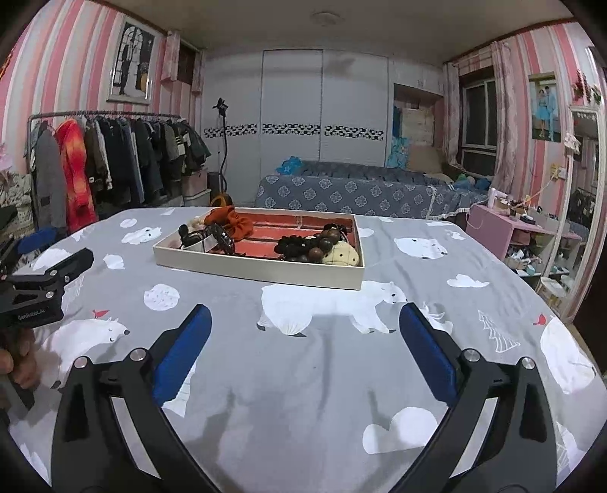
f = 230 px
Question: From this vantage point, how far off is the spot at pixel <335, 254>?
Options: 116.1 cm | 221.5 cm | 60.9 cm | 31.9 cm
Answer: 31.9 cm

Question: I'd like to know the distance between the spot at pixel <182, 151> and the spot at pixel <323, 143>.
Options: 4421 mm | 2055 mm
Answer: 2055 mm

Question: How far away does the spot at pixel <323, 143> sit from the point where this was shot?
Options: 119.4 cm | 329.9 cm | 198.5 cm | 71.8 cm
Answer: 329.9 cm

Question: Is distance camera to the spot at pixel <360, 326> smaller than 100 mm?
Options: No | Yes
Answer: No

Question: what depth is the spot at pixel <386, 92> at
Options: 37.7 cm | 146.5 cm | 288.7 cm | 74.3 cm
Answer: 288.7 cm

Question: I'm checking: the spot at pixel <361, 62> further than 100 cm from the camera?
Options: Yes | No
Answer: Yes

